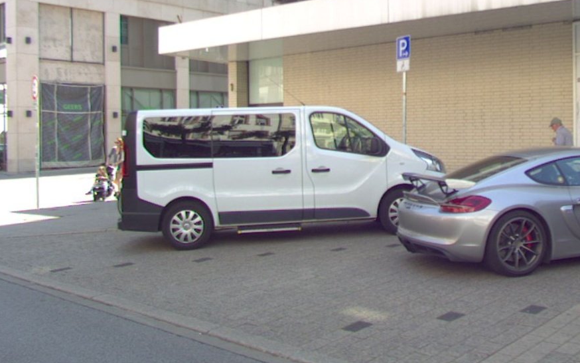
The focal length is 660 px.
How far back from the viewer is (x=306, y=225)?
960 cm

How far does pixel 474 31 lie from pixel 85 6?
24.5 m

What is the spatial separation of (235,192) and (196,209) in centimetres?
57

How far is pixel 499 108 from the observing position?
14550 millimetres

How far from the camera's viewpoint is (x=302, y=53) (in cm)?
1891

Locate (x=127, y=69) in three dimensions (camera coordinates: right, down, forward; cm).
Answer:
(-834, -573, 3584)

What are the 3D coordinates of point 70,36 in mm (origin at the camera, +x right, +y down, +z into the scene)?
(-10613, -6953, 33909)

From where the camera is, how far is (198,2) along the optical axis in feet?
126

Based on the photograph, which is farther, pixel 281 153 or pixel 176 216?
pixel 281 153

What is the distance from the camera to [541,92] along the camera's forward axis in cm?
1375

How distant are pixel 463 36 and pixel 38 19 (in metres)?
24.1

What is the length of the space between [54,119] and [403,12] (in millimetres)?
24437

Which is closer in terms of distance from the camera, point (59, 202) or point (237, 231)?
point (237, 231)

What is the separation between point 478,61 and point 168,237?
8823 mm

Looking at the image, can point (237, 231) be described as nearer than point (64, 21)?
Yes

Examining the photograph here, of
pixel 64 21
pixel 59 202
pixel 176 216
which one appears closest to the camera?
pixel 176 216

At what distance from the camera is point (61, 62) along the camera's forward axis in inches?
1327

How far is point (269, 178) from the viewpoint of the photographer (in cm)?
942

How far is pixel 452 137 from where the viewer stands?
15522mm

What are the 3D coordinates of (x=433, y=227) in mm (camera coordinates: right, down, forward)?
(1505, 465, 6804)

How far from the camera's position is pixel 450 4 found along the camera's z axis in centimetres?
1228

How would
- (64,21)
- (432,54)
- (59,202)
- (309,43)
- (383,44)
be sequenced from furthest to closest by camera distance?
(64,21), (59,202), (309,43), (383,44), (432,54)

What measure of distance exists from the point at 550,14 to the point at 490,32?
1.51 meters
